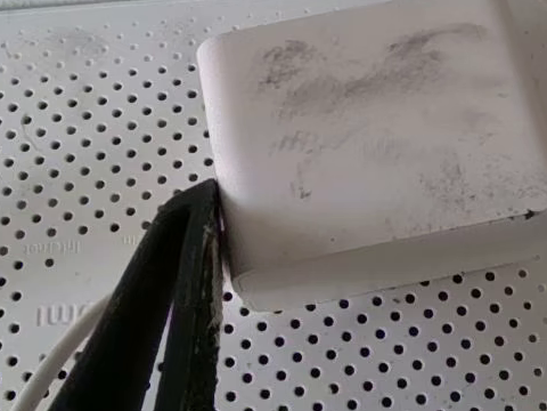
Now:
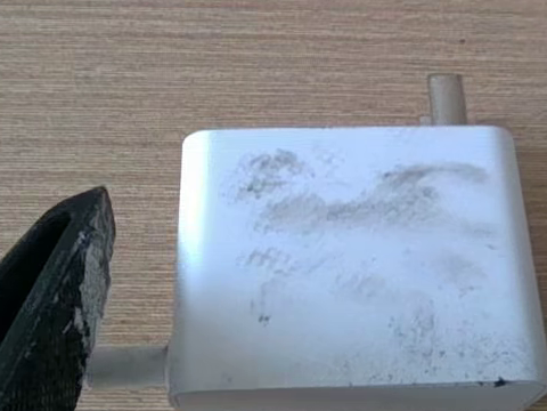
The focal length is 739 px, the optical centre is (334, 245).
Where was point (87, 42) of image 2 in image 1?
out of view
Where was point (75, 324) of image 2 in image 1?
on the gripper
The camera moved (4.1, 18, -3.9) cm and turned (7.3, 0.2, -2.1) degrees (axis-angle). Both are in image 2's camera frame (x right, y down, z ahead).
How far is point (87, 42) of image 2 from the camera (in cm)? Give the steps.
Same point in image 1: out of view, so can't triangulate
Depth by eye: about 17.6 cm
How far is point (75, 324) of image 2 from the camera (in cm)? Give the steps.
Same point in image 1: it moves with the camera, so can't triangulate
Depth by eye: about 9.7 cm
